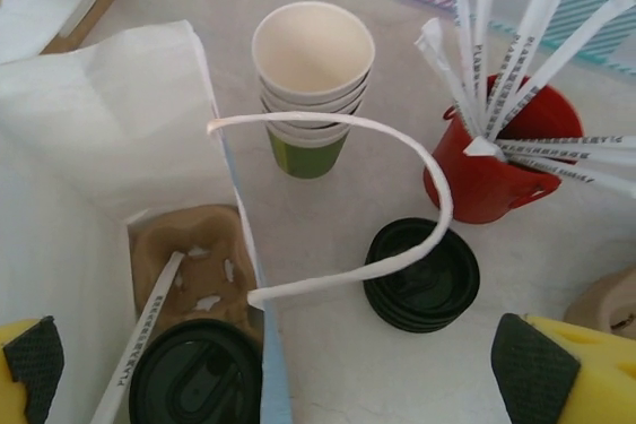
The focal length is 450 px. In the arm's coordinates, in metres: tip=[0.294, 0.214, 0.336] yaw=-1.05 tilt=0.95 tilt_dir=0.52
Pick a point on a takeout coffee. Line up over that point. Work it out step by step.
Takeout coffee: at (195, 384)
Going straight down, the gripper lands at: (277, 366)
Error right in the picture ≈ -0.050 m
Error up in the picture ≈ 0.002 m
Picture right, in the arm's axes = (cos(yaw), sin(yaw)) = (cos(-1.05), sin(-1.05)) = (0.498, -0.867)
Picture up, in the arm's axes = (-sin(yaw), cos(yaw)) = (0.867, 0.498)
Move = error right · picture right + error up · picture up = -0.050 · (0.498, -0.867) + 0.002 · (0.867, 0.498) = (-0.023, 0.044) m
Target = tip + move = (0.294, 0.214) + (-0.023, 0.044) = (0.271, 0.258) m
Length of the move = √((-0.023)² + 0.044²) = 0.050 m
Lined up already (within 0.02 m)? 0.050 ≥ 0.02, so no
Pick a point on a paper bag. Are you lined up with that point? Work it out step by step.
Paper bag: at (59, 127)
Going straight down, the gripper lands at: (277, 366)
Error right in the picture ≈ -0.121 m
Error up in the picture ≈ 0.128 m
Picture right, in the arm's axes = (cos(yaw), sin(yaw)) = (cos(-1.05), sin(-1.05)) = (0.498, -0.867)
Picture up, in the arm's axes = (-sin(yaw), cos(yaw)) = (0.867, 0.498)
Move = error right · picture right + error up · picture up = -0.121 · (0.498, -0.867) + 0.128 · (0.867, 0.498) = (0.051, 0.169) m
Target = tip + move = (0.294, 0.214) + (0.051, 0.169) = (0.345, 0.383) m
Length of the move = √(0.051² + 0.169²) = 0.177 m
Lined up (within 0.02 m)? 0.177 ≥ 0.02, so no
